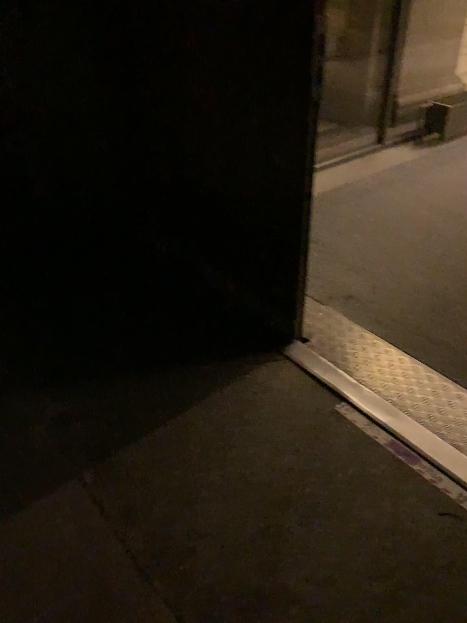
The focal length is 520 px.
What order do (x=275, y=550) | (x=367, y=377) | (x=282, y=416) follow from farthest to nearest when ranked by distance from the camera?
(x=367, y=377) → (x=282, y=416) → (x=275, y=550)

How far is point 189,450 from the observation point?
1.58 metres

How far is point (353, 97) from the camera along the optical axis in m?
4.44

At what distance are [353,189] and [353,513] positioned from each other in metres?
2.34

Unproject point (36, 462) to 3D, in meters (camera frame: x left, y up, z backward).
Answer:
(0.59, -0.48, -1.57)

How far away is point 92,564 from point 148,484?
0.25m

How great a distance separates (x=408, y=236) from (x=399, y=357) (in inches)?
41.0

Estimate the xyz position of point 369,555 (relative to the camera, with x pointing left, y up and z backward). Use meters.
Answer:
(-0.34, -0.62, -1.29)

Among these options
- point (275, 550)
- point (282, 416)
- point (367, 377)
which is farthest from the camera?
point (367, 377)

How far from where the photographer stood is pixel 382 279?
243cm

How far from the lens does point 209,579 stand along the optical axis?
1260 mm

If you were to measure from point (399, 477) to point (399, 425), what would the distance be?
189mm

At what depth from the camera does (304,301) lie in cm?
224

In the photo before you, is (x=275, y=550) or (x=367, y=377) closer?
(x=275, y=550)

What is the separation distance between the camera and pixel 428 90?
478 cm

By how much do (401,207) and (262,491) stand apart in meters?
2.17

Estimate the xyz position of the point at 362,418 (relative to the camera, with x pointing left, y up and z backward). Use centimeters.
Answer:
(-42, -36, -165)

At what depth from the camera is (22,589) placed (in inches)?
49.9

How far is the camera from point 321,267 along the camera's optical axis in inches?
99.5

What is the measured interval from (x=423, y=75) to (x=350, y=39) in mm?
877

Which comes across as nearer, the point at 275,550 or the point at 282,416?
the point at 275,550

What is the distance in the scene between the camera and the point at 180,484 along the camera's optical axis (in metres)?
1.48
